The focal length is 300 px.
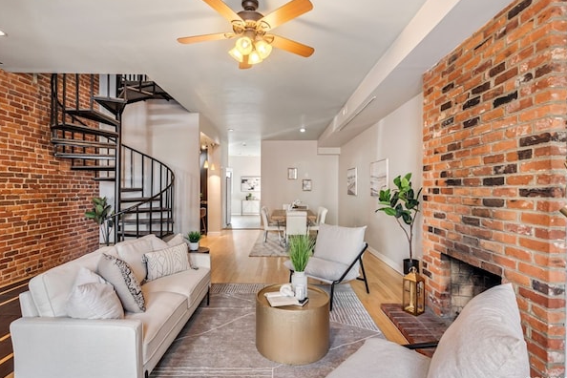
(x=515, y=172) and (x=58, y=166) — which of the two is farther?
(x=58, y=166)

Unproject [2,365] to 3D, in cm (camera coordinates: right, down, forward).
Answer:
(-204, 128, 216)

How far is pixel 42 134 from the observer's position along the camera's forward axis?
14.1ft

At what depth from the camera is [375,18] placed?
2.50m

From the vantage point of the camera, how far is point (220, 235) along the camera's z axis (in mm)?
8157

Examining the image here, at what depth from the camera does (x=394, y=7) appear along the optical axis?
2.33 m

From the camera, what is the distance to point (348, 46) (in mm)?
2992

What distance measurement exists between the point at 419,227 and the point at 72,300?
12.4 feet

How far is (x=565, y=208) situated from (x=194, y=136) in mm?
5363

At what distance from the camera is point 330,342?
102 inches

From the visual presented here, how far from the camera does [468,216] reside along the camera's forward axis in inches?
95.5

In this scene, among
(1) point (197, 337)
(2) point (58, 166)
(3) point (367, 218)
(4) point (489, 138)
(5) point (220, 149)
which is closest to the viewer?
(4) point (489, 138)

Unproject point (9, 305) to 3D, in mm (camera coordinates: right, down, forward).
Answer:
(-2930, 1248, 3175)

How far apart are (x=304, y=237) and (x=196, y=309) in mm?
1415

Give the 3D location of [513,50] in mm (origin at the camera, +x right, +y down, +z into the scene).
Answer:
(1463, -885, 1955)

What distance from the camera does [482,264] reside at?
226 cm

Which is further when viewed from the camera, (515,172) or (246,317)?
(246,317)

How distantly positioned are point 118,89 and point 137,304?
13.3ft

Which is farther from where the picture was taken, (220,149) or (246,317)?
(220,149)

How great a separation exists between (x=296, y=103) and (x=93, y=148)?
360cm

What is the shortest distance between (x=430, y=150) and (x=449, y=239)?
2.90 ft

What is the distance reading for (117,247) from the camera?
8.93 ft

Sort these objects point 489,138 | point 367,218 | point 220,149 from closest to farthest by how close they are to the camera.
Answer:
point 489,138
point 367,218
point 220,149
